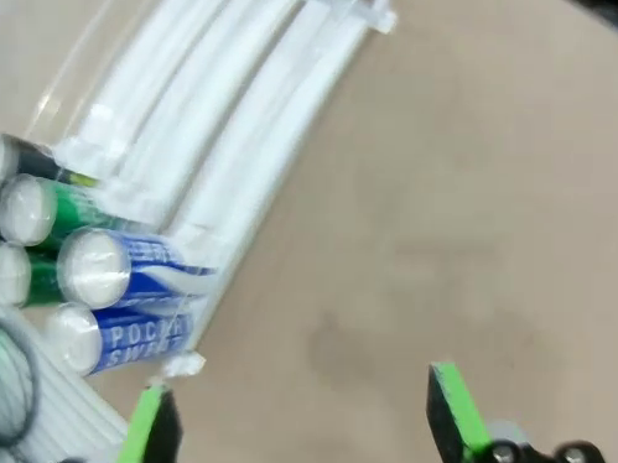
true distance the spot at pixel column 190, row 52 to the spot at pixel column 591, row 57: 39.9 centimeters
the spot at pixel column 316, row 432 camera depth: 37.1 centimeters
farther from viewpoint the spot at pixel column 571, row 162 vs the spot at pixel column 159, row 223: the spot at pixel column 159, row 223
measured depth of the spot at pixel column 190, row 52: 42.8 centimeters
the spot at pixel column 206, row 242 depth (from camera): 40.0 centimeters
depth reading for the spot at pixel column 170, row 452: 11.7 centimeters
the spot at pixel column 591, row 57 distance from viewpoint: 34.9 centimeters
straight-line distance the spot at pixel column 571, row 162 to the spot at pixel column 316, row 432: 33.1 centimeters
